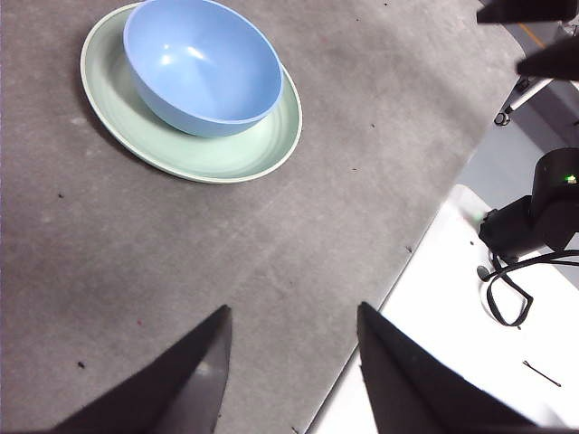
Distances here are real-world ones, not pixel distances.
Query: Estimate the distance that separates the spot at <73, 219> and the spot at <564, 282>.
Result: 22.8 in
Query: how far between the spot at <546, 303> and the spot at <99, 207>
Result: 20.2 in
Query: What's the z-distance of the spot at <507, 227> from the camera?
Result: 18.4 in
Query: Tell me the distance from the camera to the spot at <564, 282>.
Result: 21.5 in
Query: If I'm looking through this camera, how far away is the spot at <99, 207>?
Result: 12.3 in
